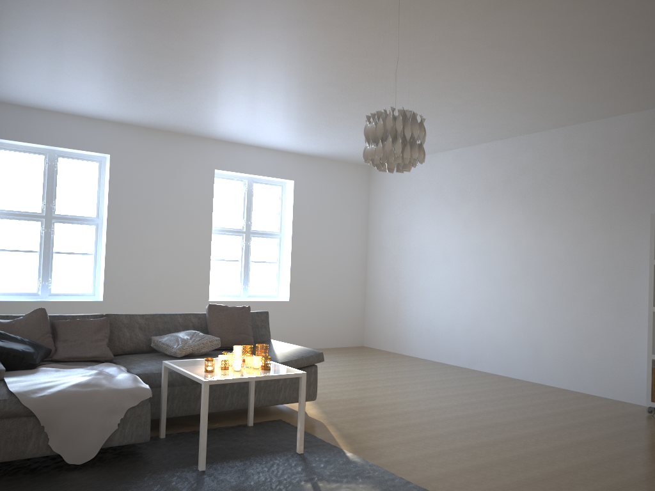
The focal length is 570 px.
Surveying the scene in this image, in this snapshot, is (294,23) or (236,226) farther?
(236,226)

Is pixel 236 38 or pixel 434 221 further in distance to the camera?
pixel 434 221

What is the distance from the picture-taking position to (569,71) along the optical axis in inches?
176

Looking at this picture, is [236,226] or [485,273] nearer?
[485,273]

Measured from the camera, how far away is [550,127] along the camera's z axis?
615cm

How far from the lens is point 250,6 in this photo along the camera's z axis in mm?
3567

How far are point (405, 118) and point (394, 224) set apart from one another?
520 centimetres

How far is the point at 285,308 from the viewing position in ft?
26.2

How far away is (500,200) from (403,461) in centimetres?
414

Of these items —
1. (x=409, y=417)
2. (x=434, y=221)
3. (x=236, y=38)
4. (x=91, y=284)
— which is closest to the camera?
(x=236, y=38)

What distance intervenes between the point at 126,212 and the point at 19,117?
150 centimetres

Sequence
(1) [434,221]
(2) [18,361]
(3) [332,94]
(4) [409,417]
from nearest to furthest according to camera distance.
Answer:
(2) [18,361] < (4) [409,417] < (3) [332,94] < (1) [434,221]

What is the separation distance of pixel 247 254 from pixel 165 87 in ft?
9.96

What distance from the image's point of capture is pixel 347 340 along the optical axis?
8.58 metres

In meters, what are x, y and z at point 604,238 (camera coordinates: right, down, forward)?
(2.77, -0.16, 5.67)

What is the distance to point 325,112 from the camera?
19.3 feet

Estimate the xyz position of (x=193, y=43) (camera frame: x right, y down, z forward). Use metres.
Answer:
(-0.99, -1.56, 4.20)

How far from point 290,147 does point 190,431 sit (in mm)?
4645

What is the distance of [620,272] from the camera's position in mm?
5528

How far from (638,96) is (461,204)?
2.58 meters

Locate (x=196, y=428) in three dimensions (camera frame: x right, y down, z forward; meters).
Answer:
(-0.92, 1.22, 3.97)

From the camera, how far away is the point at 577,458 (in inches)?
144

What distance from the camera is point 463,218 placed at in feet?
23.7
